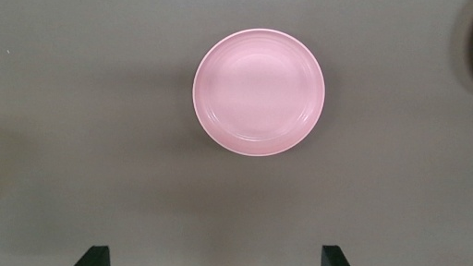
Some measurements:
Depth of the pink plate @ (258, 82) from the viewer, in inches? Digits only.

21.8

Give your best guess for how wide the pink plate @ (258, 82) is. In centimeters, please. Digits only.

19.6

